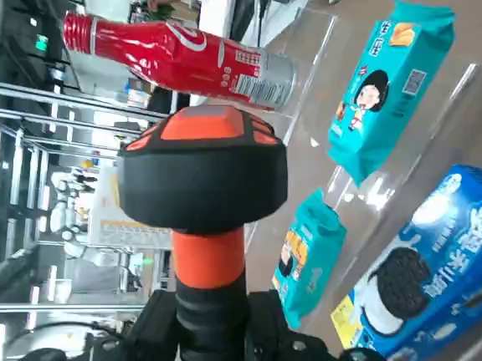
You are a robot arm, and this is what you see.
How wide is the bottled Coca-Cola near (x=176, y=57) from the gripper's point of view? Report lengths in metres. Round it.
0.05 m
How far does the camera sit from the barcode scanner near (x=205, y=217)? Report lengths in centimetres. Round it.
9 cm
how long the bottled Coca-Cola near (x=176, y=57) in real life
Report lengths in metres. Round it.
0.18 m
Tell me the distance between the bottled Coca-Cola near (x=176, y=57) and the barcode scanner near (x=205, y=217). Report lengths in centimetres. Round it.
20 cm
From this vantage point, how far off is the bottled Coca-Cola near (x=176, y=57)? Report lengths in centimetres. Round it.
25 cm
